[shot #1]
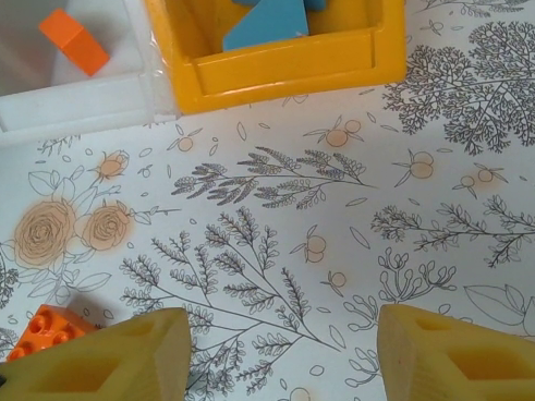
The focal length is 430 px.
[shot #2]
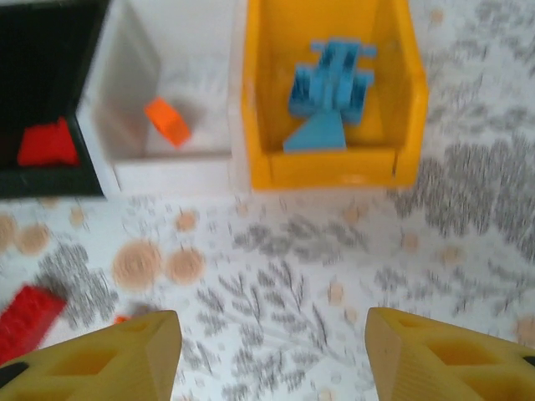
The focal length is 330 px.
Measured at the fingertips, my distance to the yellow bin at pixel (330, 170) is 16.1 cm.
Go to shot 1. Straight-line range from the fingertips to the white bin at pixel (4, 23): 27.4 cm.
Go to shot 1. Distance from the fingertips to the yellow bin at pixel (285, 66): 14.7 cm.
